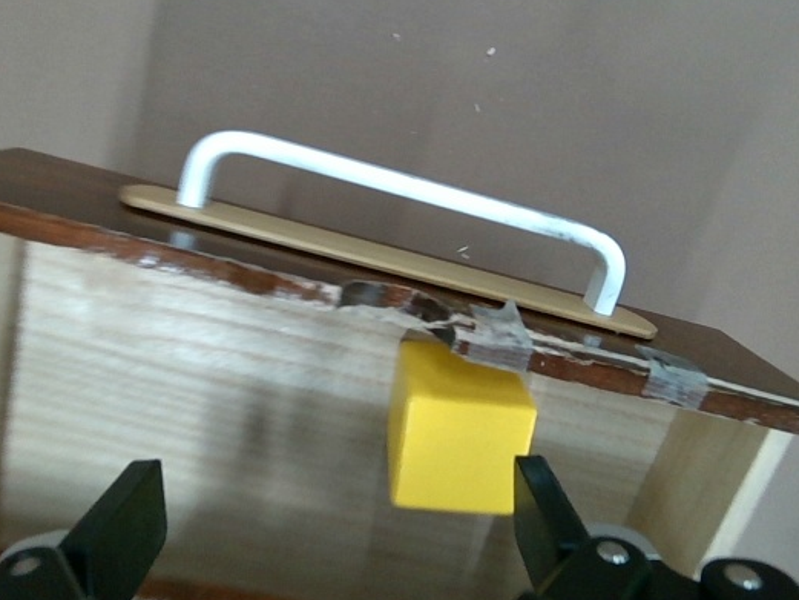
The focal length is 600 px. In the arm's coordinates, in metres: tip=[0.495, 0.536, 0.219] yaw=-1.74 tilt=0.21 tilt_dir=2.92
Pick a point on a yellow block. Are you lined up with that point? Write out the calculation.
Yellow block: at (462, 418)
Where the gripper would land: (353, 324)
Gap right in the image ≈ 0.040 m
Gap up in the image ≈ -0.014 m
Image right, in the arm's axes = (cos(yaw), sin(yaw)) = (cos(-1.74), sin(-1.74)) = (-0.168, -0.986)
Image up, in the arm's axes = (-sin(yaw), cos(yaw)) = (0.986, -0.168)
Move = gap right × image right + gap up × image up = 0.040 × (-0.168, -0.986) + (-0.014) × (0.986, -0.168) = (-0.021, -0.037) m
Goal = tip + move = (0.495, 0.536) + (-0.021, -0.037) = (0.474, 0.499) m
Length of the move = √((-0.021)² + (-0.037)²) = 0.043 m
Lined up (within 0.02 m)? 0.043 ≥ 0.02, so no
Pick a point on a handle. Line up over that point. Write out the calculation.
Handle: at (606, 284)
Where the gripper would land: (353, 324)
Gap right in the image ≈ 0.094 m
Gap up in the image ≈ 0.027 m
Image right, in the arm's axes = (cos(yaw), sin(yaw)) = (cos(-1.74), sin(-1.74)) = (-0.168, -0.986)
Image up, in the arm's axes = (-sin(yaw), cos(yaw)) = (0.986, -0.168)
Move = gap right × image right + gap up × image up = 0.094 × (-0.168, -0.986) + 0.027 × (0.986, -0.168) = (0.011, -0.097) m
Goal = tip + move = (0.495, 0.536) + (0.011, -0.097) = (0.506, 0.439) m
Length of the move = √(0.011² + (-0.097)²) = 0.098 m
Already lined up (within 0.02 m)? 0.098 ≥ 0.02, so no
